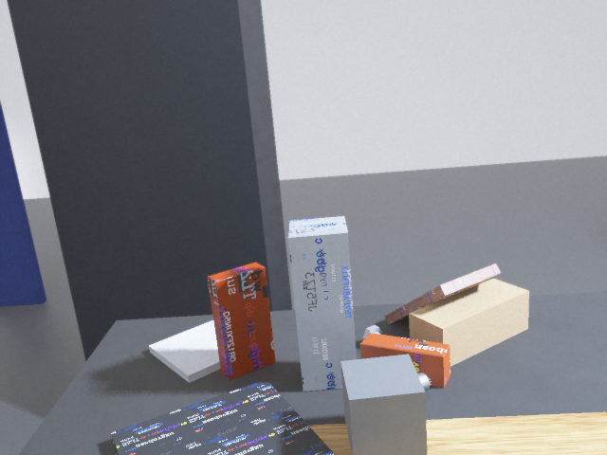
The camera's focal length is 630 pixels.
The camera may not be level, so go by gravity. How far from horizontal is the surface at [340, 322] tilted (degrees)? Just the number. 90
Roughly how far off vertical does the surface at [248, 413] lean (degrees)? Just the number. 90
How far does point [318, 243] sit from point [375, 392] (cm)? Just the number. 13.3
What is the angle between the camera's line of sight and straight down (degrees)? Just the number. 72
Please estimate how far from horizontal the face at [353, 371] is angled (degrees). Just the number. 0
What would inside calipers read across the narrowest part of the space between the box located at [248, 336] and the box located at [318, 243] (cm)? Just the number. 2.9
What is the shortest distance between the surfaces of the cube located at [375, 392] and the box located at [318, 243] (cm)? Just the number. 4.7
